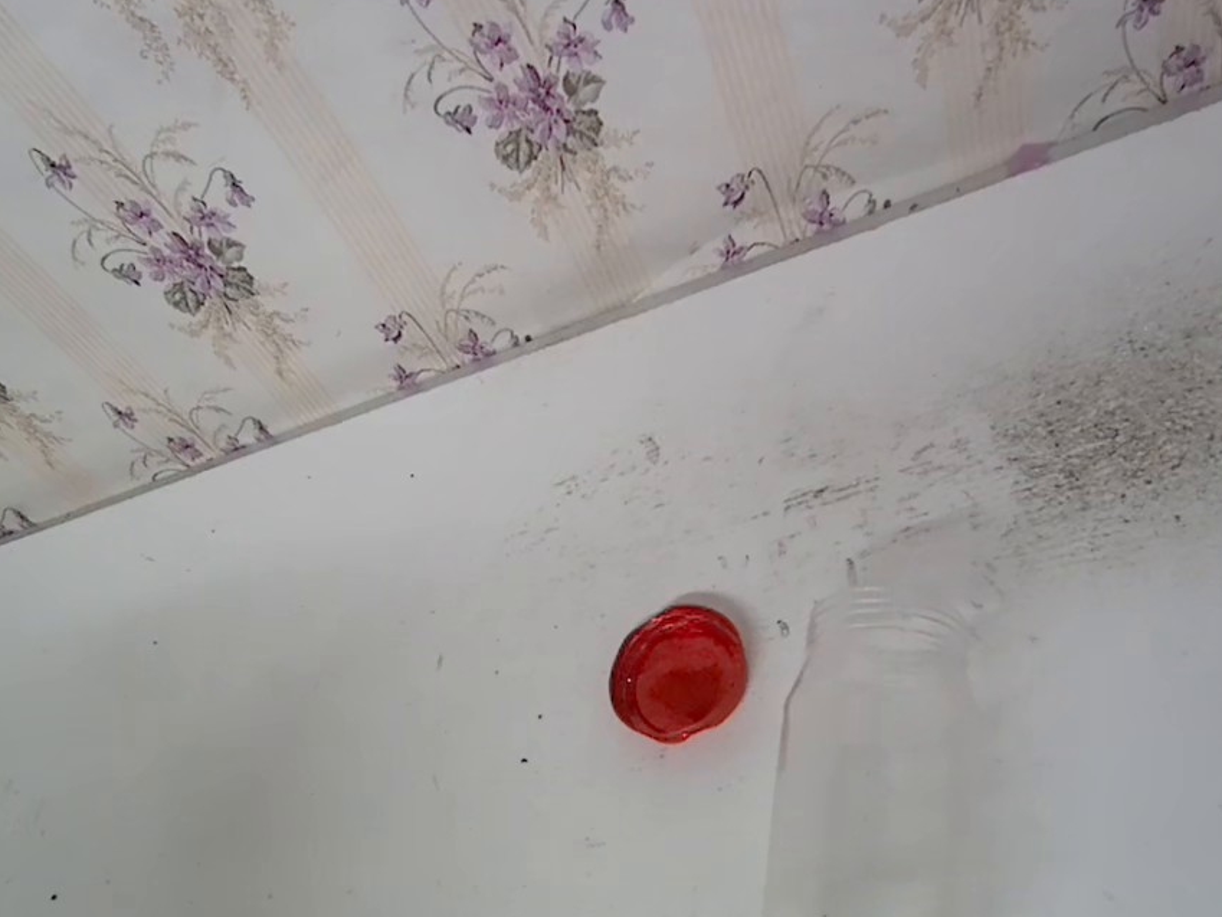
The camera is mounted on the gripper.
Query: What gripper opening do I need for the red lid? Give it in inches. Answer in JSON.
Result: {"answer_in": 2.6}
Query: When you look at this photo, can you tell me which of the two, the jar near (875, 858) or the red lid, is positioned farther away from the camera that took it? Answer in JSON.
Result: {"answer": "red lid"}
